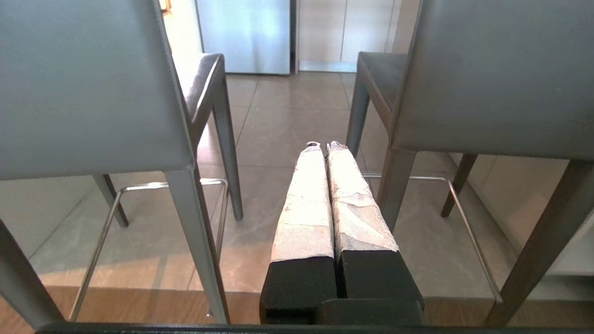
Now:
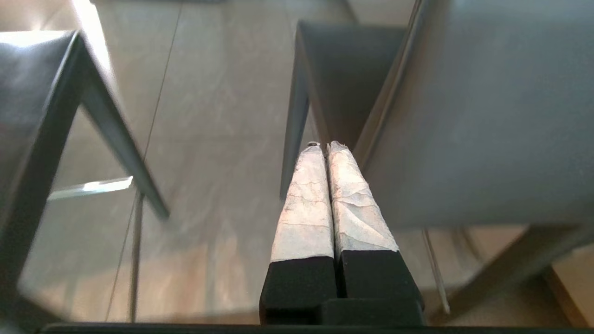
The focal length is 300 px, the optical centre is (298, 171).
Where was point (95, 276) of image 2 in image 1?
[182, 254]
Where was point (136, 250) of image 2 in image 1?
[221, 226]
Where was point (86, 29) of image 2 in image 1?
hidden
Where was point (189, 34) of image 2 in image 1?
[264, 98]
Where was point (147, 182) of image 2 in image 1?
[234, 177]
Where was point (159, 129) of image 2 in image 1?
[238, 158]
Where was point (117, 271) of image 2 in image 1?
hidden
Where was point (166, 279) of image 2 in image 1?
[237, 263]
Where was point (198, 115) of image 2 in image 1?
[269, 151]
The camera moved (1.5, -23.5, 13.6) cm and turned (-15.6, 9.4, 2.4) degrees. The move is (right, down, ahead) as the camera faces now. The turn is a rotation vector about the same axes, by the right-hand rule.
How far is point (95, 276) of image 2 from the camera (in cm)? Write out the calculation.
Same point in image 1: (182, 254)
Lens distortion: small
Without the rotation = (182, 254) rotated by (15.6, -9.4, -2.4) degrees = (129, 179)
Disparity in y = 179 - 276 = -97 px
Pixels from centre = 179 - 171 = 8 px
Depth = (focal length · move down - pixels from centre · move ahead) / disparity = (300 · (-23.5) - 8 · 13.6) / (-97) = (-7050 - 108.8) / (-97) = -7158.8 / (-97) = 73.8 cm
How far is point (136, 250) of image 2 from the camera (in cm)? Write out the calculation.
Same point in image 1: (221, 226)
Lens distortion: small
Without the rotation = (221, 226) rotated by (15.6, -9.4, -2.4) degrees = (168, 149)
Disparity in y = 149 - 250 = -101 px
Pixels from centre = 149 - 171 = -22 px
Depth = (focal length · move down - pixels from centre · move ahead) / disparity = (300 · (-23.5) - (-22) · 13.6) / (-101) = (-7050 - (-299.2)) / (-101) = -6750.8 / (-101) = 66.8 cm
